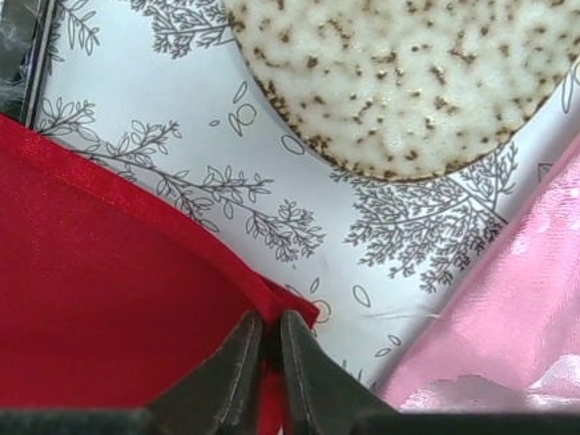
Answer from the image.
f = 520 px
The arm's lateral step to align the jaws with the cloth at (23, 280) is 7.6 cm to the left.
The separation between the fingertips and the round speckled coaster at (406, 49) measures 8.6 cm.
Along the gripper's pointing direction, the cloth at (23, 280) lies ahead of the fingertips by 1.5 cm.
